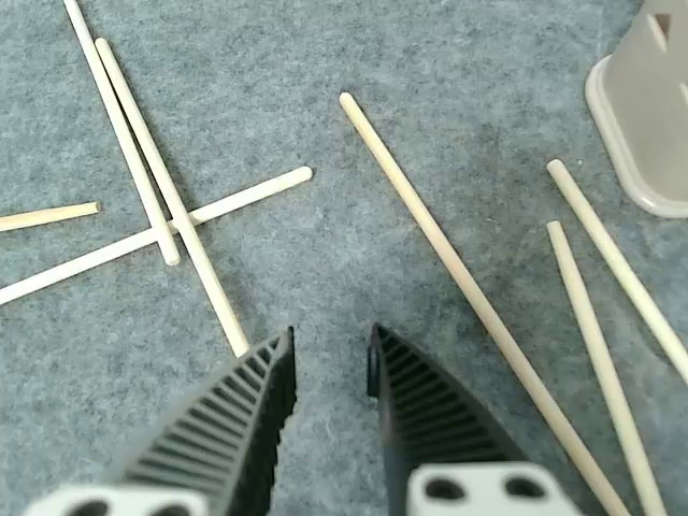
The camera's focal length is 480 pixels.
Which is at less depth: pixel column 499, row 178 or pixel column 481, row 484?
Pixel column 481, row 484 is closer to the camera.
pixel column 69, row 36 further than 97 mm from cam
yes
how much farther is pixel column 155, row 89 compared to pixel column 182, row 439
Report lengths in millimeters.
122 mm farther.
In this image, is pixel column 256, row 190 over 130 mm away from the camera?
yes
So how far away from us is pixel column 595, row 360 in this picture in millimeters?
Pixel column 595, row 360 sits about 158 mm away.
Distance between pixel column 256, row 190 and pixel column 595, row 360 please
Report lengths in millimeters.
134 mm
